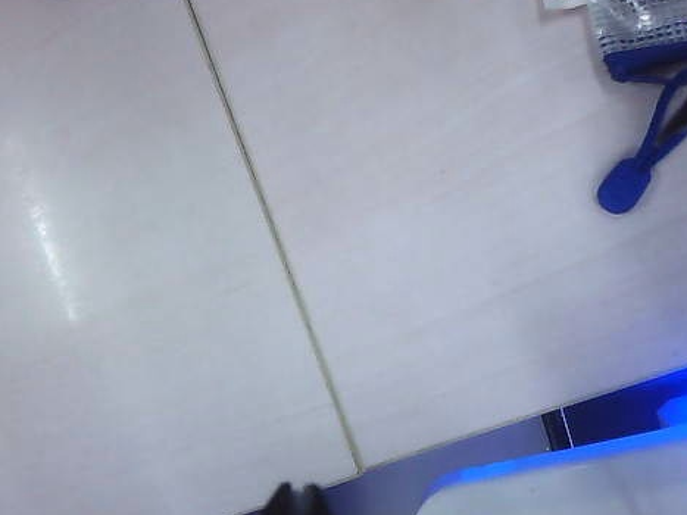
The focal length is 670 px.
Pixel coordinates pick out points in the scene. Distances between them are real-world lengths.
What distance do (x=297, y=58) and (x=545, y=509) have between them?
21.3 cm

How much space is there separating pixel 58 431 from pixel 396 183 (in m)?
0.195

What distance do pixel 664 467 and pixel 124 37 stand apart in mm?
291

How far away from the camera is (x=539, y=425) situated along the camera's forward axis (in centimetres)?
27.3

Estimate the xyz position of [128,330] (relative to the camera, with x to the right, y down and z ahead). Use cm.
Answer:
(-9.7, 3.3, 30.8)

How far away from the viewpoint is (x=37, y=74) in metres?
0.314

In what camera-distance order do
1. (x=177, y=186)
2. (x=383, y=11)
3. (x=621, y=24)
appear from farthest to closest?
(x=177, y=186) > (x=383, y=11) > (x=621, y=24)

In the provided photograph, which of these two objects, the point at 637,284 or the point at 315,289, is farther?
the point at 315,289

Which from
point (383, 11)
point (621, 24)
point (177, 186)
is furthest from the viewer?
point (177, 186)

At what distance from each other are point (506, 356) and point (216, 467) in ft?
0.448

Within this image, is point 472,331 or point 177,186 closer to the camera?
point 472,331

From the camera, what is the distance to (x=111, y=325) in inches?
12.21

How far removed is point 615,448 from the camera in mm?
268

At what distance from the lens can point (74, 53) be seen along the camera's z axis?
1.014 ft

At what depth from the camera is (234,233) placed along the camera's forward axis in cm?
29.5

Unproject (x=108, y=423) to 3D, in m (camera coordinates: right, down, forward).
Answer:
(-0.107, 0.076, 0.312)

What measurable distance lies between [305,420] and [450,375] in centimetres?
6.6

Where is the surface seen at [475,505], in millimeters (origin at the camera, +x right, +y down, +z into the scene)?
(55, 102, 278)

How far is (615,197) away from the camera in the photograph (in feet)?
0.844

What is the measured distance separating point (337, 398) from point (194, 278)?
8.2cm

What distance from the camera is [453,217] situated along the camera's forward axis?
0.274 m

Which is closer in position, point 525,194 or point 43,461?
point 525,194

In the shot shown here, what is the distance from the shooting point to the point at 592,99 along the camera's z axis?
26.0cm
